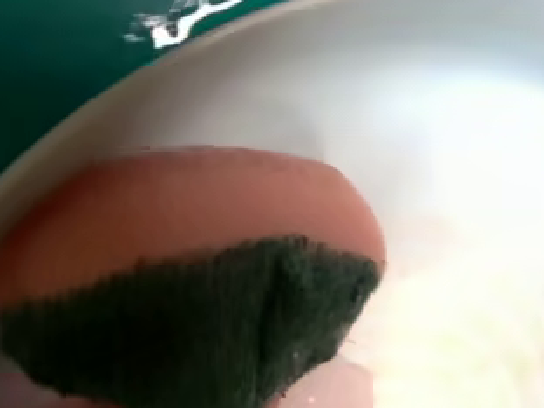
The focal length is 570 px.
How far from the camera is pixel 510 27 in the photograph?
0.328 feet

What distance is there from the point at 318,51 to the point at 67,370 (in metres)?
0.062

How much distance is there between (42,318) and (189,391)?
23 mm

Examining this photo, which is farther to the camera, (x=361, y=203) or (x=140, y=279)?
(x=361, y=203)

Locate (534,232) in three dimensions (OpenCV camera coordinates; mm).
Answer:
(50, 6, 115)

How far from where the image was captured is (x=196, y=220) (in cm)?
8.0

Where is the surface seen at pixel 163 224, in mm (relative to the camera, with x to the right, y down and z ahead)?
(-16, 3, 79)

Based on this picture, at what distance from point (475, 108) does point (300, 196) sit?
3.7 cm

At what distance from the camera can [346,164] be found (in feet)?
0.331

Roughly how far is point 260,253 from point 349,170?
0.030 metres

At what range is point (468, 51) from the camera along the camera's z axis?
10.0 centimetres

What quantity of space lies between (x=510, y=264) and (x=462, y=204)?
0.057 feet

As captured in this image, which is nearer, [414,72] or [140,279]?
[140,279]

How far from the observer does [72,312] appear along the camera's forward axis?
0.075 metres

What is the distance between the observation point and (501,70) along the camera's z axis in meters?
0.104

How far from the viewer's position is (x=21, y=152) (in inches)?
3.19

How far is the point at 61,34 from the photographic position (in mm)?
80

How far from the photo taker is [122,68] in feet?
0.276

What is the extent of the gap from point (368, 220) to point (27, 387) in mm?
64

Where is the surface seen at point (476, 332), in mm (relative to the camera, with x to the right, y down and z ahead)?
(41, 26, 116)

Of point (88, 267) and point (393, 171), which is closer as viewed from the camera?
point (88, 267)
